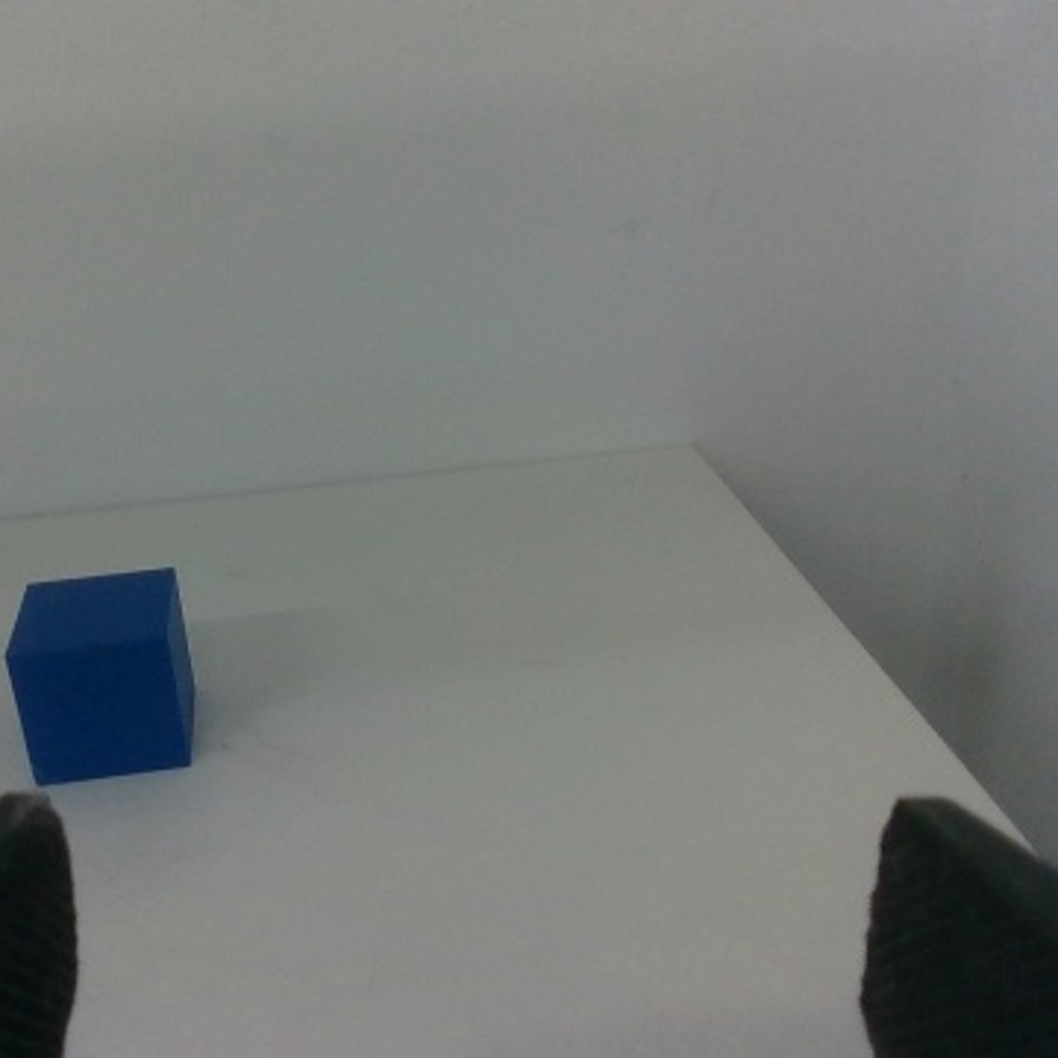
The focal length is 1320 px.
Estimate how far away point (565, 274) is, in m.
0.637
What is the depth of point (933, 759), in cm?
42.7
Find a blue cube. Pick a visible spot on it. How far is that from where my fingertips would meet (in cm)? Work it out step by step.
Where the fingertips would meet: pixel (468, 894), depth: about 11.9 cm
Blue cube: pixel (101, 677), depth: about 43.3 cm
Forward = object depth - fingertip depth = 43.3 - 11.9 = 31.4 cm
Right of the fingertips: about -10.0 cm
Down from the fingertips: about 1.4 cm
Straight-line distance = sqrt(forward^2 + right^2 + down^2) = sqrt(31.4^2 + (-10.0)^2 + 1.4^2) = 33.0 cm
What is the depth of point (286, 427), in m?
0.659
